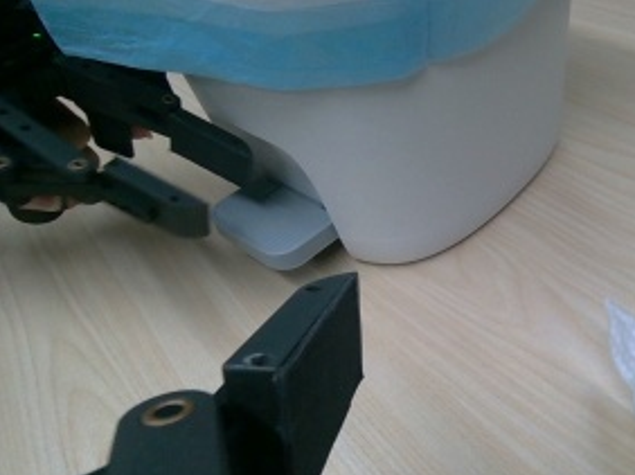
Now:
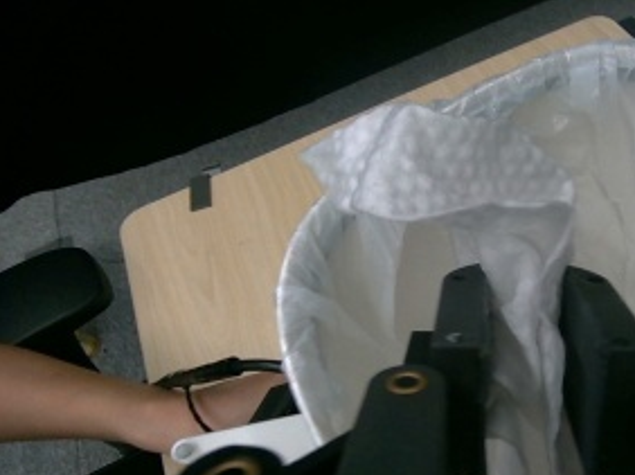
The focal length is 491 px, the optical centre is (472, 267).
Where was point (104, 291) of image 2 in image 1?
out of view
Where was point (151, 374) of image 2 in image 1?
out of view
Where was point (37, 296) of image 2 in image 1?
out of view
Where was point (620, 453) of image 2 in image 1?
on the gripper
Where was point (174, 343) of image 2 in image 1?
out of view
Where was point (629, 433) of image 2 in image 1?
on the gripper
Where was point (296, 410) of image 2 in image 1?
out of view
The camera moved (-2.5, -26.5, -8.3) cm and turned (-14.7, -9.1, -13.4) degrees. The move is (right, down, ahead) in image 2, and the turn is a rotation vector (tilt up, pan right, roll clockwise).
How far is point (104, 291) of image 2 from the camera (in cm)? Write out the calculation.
In image 1: out of view, so can't triangulate
Estimated depth ≈ 43.7 cm
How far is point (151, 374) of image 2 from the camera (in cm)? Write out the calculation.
In image 1: out of view, so can't triangulate
Estimated depth ≈ 41.6 cm
